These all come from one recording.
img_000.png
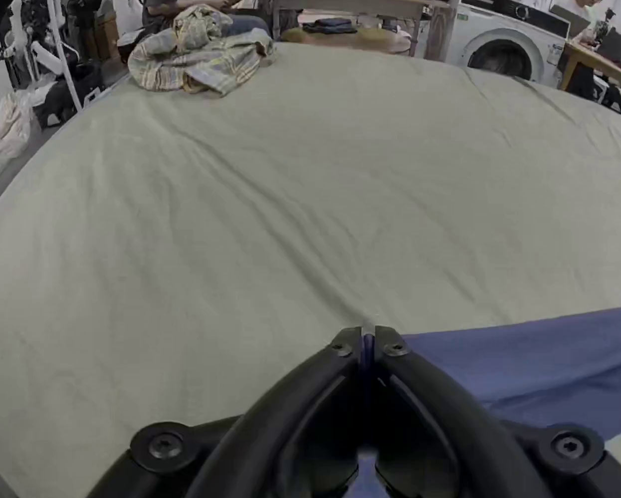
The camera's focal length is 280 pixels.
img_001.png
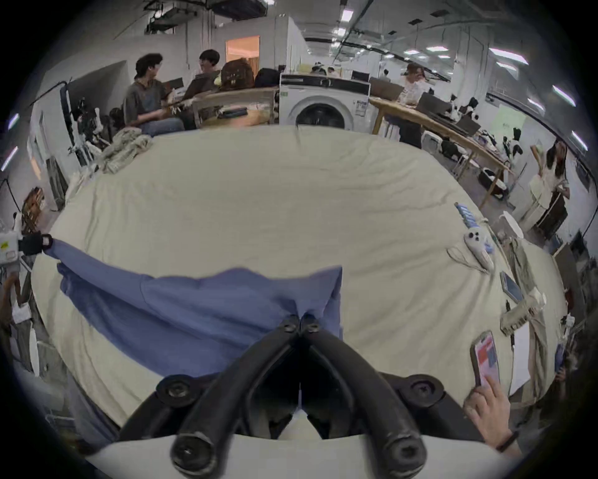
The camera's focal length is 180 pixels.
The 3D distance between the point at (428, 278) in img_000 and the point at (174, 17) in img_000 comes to 57 inches.
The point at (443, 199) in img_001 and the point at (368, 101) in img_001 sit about 35 inches from each other.
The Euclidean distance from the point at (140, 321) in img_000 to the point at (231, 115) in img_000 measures 14 inches.
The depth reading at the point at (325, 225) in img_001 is 13 inches.
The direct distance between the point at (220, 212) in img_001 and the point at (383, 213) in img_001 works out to 13 inches.
